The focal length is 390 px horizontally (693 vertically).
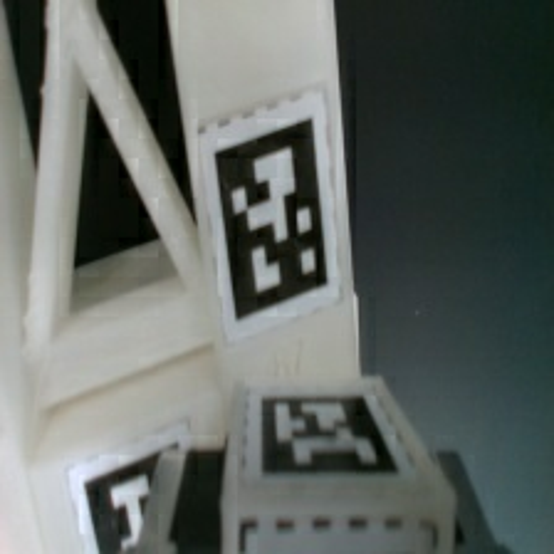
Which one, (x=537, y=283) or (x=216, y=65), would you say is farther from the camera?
(x=537, y=283)

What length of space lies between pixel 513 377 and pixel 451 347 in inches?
1.39

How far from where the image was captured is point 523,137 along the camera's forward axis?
0.546 ft

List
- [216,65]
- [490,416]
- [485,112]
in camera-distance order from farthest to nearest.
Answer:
[490,416] → [485,112] → [216,65]

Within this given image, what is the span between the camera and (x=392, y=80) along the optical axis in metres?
0.160

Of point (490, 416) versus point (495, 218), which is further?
point (490, 416)

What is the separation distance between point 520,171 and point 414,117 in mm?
50

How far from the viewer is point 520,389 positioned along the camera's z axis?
190mm

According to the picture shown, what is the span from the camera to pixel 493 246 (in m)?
0.172

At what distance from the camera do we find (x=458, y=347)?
17.9 cm

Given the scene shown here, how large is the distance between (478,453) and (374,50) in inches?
4.85

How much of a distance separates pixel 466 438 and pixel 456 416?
0.035 feet

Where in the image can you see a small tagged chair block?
(322, 436)

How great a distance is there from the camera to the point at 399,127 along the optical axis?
0.528 feet

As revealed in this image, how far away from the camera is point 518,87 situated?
0.164 meters

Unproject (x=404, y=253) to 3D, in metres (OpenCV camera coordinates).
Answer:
(0.053, -0.005, 0.169)

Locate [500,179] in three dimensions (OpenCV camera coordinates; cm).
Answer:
(9.4, -2.2, 16.7)

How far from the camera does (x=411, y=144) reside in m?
0.162
